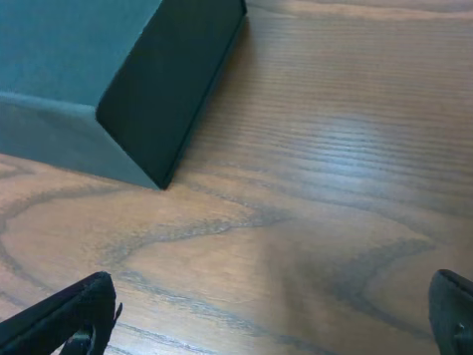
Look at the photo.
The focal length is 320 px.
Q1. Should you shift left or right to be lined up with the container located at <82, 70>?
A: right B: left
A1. B

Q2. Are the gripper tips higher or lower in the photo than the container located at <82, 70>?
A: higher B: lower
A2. B

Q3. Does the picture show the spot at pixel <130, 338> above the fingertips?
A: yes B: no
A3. B

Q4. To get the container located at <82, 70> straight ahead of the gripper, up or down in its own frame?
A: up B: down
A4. A

